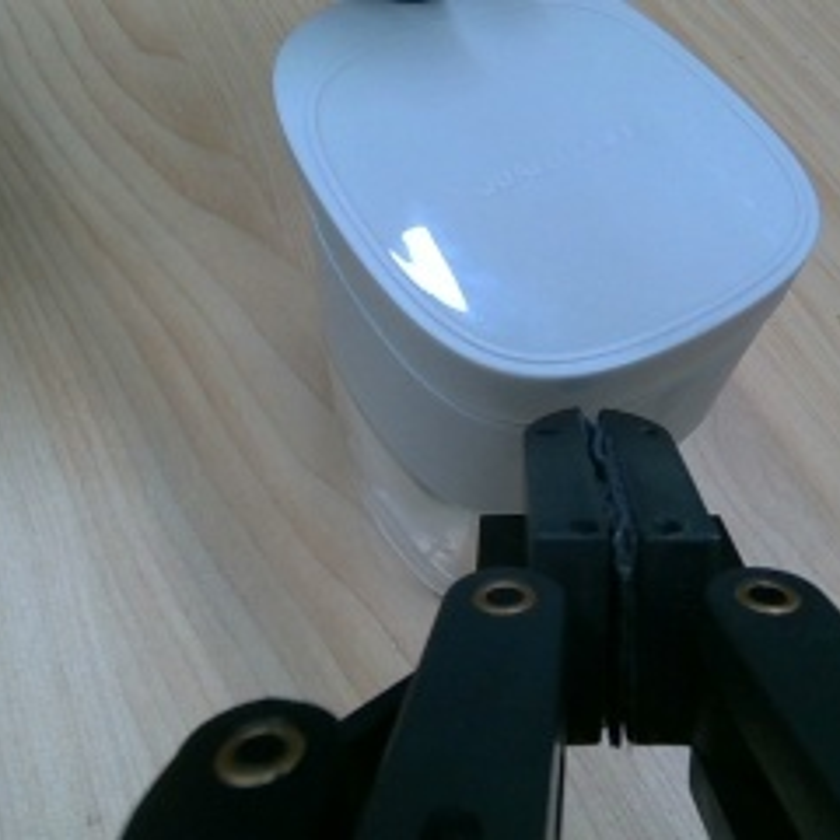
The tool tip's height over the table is 10.1 centimetres.
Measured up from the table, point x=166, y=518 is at 0.0 centimetres.
